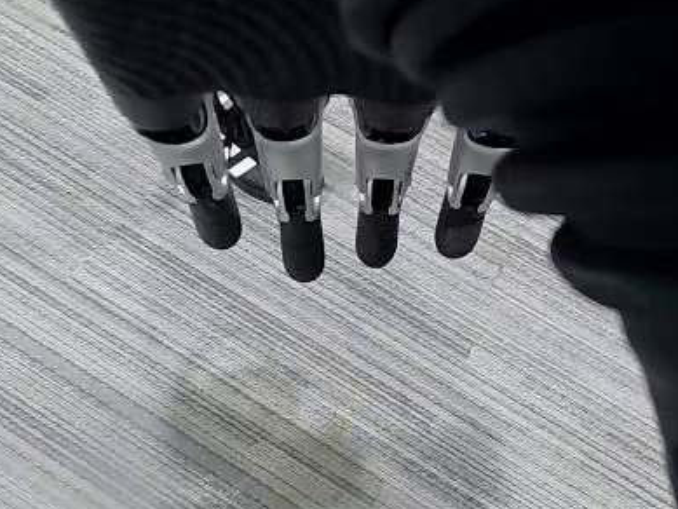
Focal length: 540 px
Could you check which is nearer to the camera, the surface at (389,375) or the surface at (223,60)? Answer in a sentence.
The nearer one is the surface at (223,60).
distance the surface at (555,461) and the surface at (501,363)
Tell me briefly.
Just about 11.6 centimeters.
Straight-line distance, the surface at (473,377) to the surface at (119,35)? Tell me briefly.
Best guess: 56.3 centimeters.
I need the actual distance from the surface at (389,375) to the surface at (675,492), not the on-screen one. Tell me briefly.
About 52.1 centimeters.
Which is nearer to us in this shot, the surface at (501,363) or the surface at (119,35)? Tell me briefly.
Closer: the surface at (119,35)
Which of these is closer to the viewer: the surface at (675,492) or the surface at (473,377)? Answer in a sentence.
Pretty sure it's the surface at (675,492).
